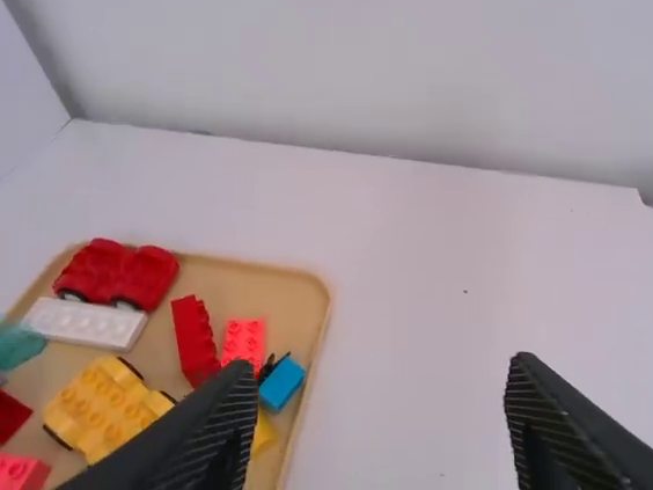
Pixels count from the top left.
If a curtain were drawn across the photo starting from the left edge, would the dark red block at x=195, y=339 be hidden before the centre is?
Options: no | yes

yes

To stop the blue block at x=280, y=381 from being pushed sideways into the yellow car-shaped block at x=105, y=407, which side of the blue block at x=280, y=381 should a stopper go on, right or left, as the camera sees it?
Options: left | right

left

